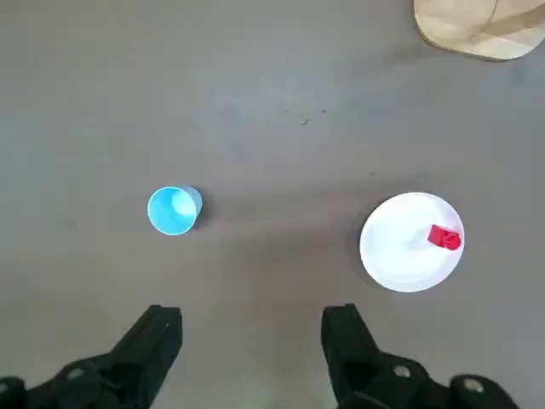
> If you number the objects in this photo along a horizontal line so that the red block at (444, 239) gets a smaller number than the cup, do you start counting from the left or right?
right
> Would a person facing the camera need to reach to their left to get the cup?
no
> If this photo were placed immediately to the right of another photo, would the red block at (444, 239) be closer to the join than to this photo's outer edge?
no
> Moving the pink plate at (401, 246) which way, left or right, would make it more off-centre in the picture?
right
